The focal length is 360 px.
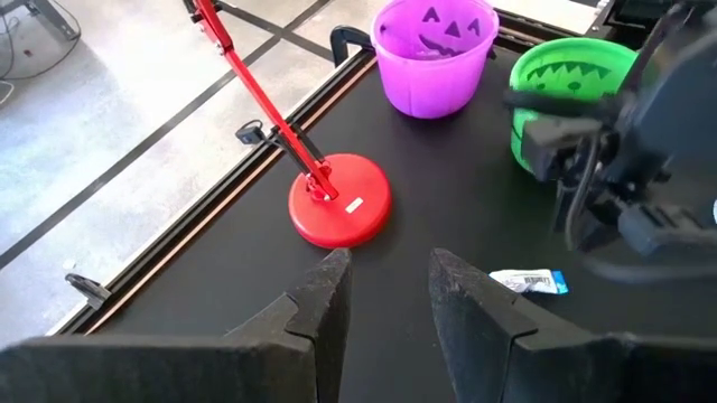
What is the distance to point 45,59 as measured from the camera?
239.0cm

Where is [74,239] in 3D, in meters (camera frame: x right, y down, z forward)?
(-1.296, 0.157, 1.623)

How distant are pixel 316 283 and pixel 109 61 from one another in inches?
114.40

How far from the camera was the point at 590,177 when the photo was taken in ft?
0.908

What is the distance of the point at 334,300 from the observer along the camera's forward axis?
72 millimetres

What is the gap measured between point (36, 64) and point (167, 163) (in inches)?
59.59

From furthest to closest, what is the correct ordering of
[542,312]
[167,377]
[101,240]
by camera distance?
[101,240]
[542,312]
[167,377]

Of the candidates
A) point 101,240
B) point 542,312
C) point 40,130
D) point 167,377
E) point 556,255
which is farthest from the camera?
point 40,130

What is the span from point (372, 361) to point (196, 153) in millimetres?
1644

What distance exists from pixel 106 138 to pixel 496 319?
236.5 centimetres

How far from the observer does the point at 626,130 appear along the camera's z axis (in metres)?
0.255

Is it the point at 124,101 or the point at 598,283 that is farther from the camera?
the point at 124,101

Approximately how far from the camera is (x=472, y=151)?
0.556m

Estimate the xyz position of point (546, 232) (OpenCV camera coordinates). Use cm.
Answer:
(24.5, 3.7, 47.8)

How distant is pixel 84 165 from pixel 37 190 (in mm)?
247

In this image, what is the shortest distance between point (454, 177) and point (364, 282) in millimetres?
205

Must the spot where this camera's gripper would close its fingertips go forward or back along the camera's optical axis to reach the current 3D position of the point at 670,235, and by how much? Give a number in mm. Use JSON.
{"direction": "forward", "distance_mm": 124}

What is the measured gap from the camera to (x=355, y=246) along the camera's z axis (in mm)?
501

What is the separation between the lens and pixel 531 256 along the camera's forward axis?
0.464 meters

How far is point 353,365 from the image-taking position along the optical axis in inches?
16.75

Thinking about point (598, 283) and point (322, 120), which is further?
point (322, 120)

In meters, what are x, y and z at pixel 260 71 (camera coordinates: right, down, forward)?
(-0.568, -0.756, 2.046)

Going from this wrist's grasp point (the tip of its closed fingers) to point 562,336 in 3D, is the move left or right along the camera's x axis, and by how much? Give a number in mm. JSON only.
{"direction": "right", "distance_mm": 23}

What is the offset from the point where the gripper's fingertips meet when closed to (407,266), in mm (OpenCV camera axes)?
(51, 63, 368)

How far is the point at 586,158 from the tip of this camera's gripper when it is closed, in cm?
23.0

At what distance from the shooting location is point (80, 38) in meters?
2.492

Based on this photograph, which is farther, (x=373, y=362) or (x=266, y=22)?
(x=266, y=22)
